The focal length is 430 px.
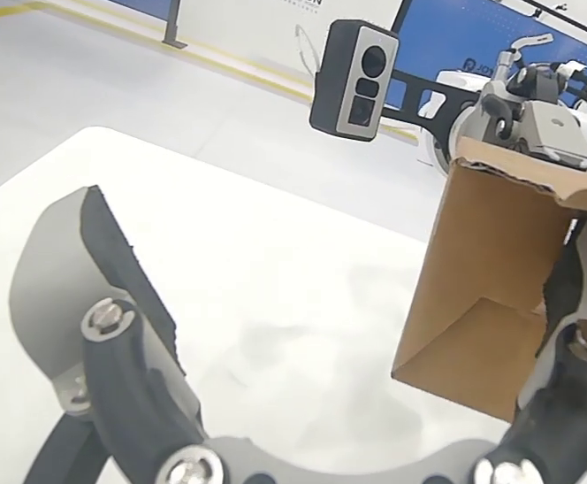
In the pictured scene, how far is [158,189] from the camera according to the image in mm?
563

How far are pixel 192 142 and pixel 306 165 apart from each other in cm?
55.2

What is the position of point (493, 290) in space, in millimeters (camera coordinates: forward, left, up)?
(130, -64, -16)

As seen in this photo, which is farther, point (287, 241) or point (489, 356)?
point (287, 241)

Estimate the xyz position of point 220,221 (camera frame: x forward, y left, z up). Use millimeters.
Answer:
(552, 91, 26)

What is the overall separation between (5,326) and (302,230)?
34.3 centimetres

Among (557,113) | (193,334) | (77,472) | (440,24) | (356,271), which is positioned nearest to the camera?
(77,472)

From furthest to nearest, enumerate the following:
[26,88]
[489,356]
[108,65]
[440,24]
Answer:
[440,24] > [108,65] > [26,88] > [489,356]

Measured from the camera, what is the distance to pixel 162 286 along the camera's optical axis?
444mm

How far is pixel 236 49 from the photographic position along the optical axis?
2.86 metres

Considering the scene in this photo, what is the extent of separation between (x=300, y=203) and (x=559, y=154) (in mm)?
509

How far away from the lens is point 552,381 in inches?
2.85

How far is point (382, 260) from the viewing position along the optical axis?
1.984 feet

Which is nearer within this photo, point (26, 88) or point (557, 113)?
point (557, 113)

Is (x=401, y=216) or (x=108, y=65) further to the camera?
(x=108, y=65)

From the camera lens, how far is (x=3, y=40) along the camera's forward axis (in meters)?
2.15

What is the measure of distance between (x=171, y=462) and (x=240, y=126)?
88.95 inches

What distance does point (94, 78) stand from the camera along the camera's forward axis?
6.965ft

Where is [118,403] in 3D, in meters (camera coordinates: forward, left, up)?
(0.074, 0.028, -0.026)

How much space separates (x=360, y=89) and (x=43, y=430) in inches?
12.09

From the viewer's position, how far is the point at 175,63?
262.2cm

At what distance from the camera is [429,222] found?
204.3 centimetres

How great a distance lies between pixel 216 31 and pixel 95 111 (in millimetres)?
1280
